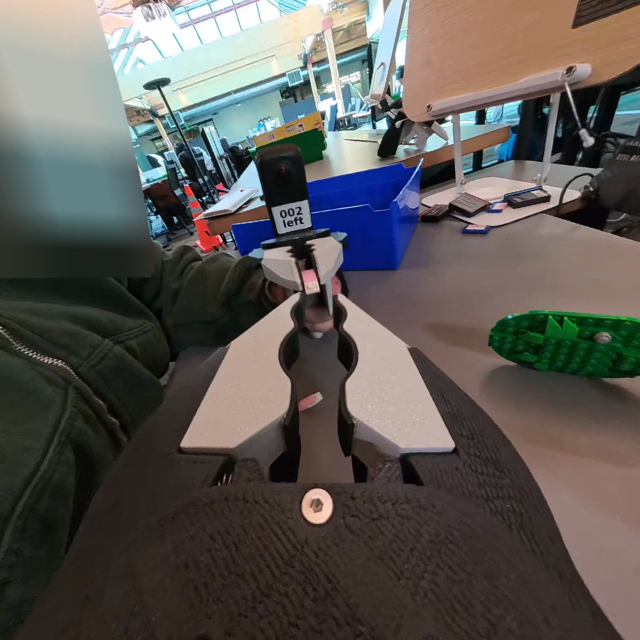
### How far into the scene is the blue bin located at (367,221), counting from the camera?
Somewhere near 35.6 cm.

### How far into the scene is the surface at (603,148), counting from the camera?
Somewhere near 162.5 cm.

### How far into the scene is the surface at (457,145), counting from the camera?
Somewhere near 51.0 cm.

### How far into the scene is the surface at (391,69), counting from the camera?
Somewhere near 70.7 cm.

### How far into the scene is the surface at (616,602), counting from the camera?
Somewhere near 12.2 cm.

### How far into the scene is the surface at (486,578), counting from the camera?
Somewhere near 4.2 cm.

